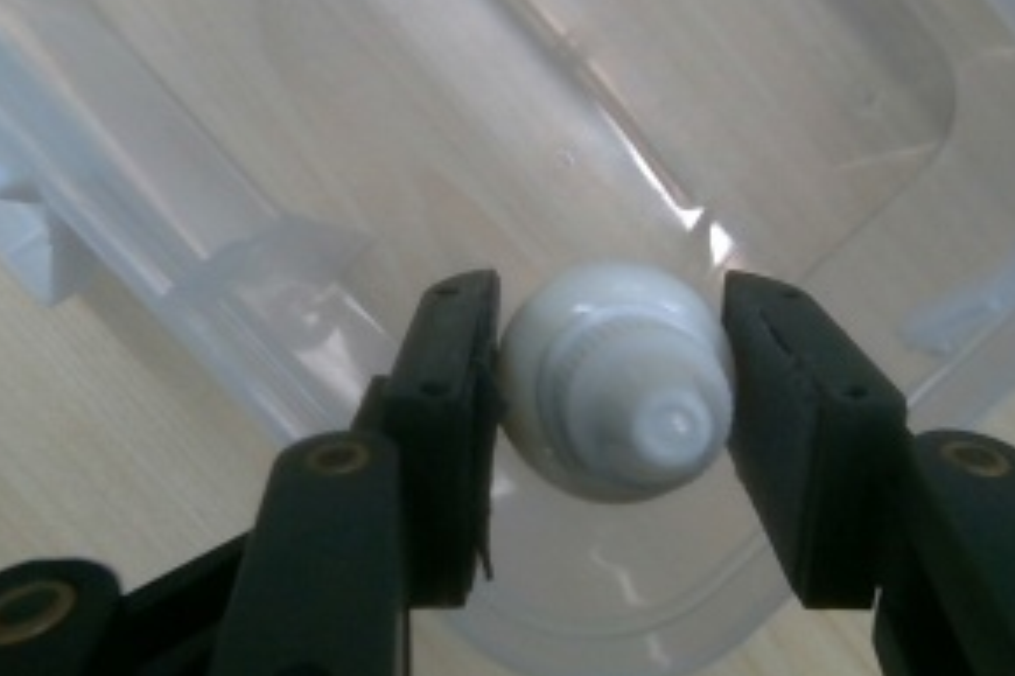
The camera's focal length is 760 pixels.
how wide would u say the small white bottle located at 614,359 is about 2.8 cm
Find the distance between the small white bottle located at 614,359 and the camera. about 8.3 cm
